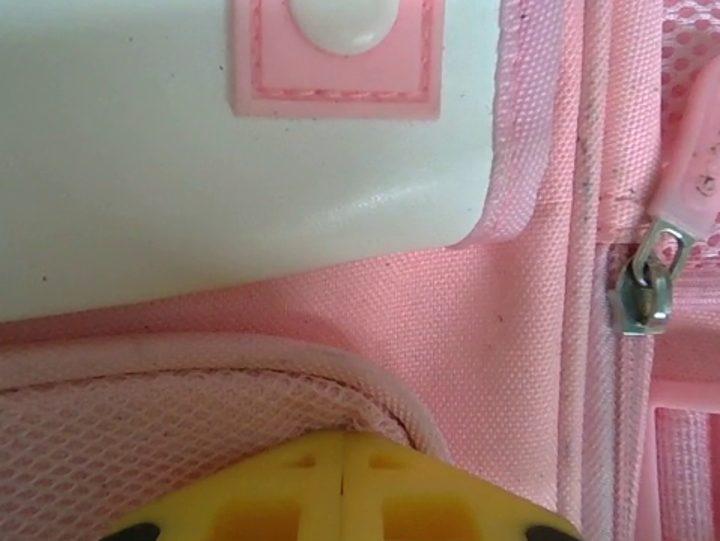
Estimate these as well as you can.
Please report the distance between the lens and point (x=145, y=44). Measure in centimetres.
6.2
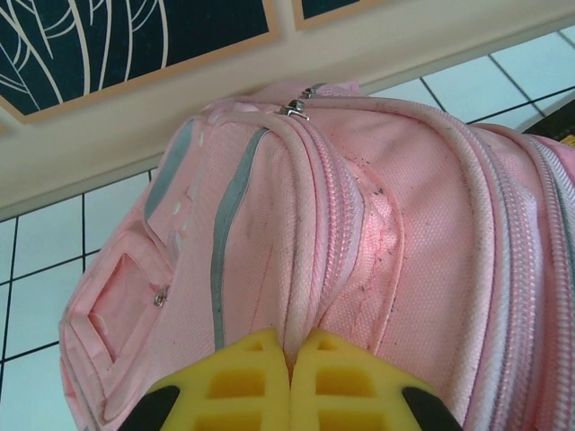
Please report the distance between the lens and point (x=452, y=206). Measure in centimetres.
11.4
